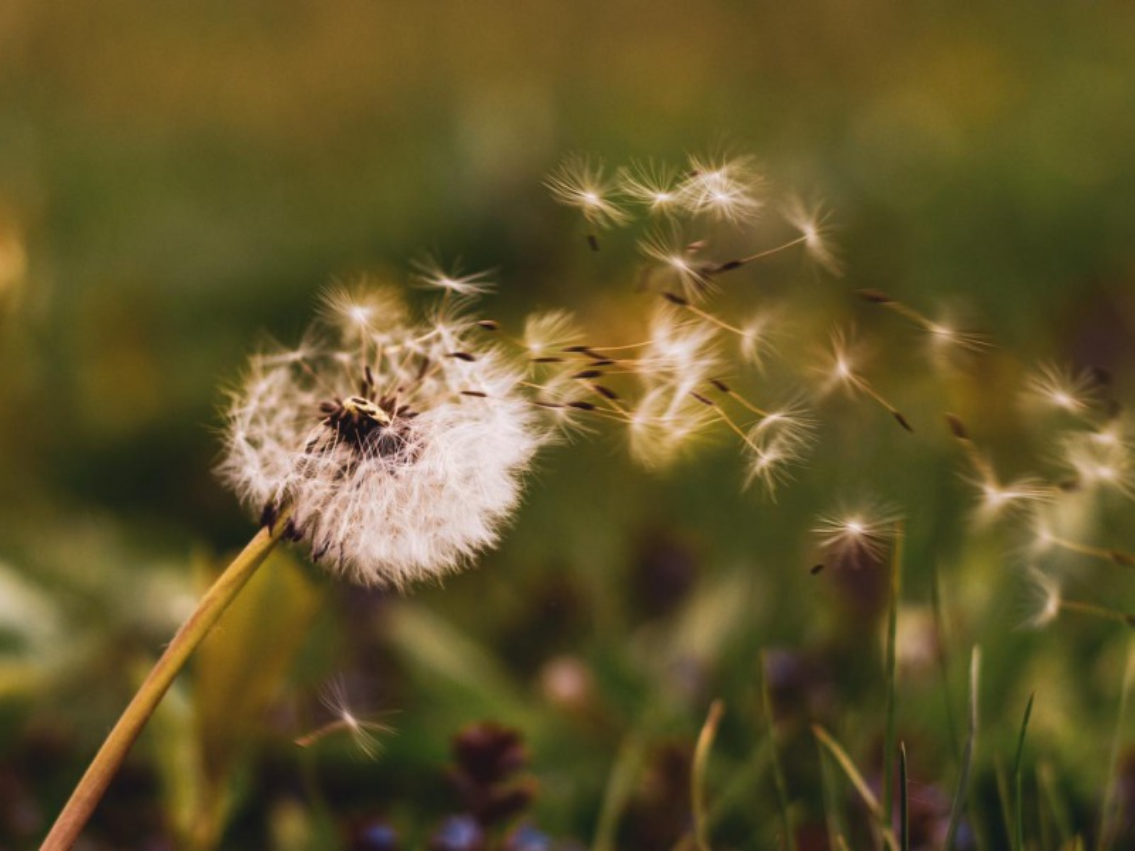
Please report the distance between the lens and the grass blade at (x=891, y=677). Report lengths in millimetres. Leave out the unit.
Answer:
261
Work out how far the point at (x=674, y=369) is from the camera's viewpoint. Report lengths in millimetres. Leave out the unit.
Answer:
255
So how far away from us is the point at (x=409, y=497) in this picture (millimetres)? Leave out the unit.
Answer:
240
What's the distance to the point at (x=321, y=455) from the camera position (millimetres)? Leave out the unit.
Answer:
239
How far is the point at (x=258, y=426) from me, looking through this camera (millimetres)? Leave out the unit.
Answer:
265
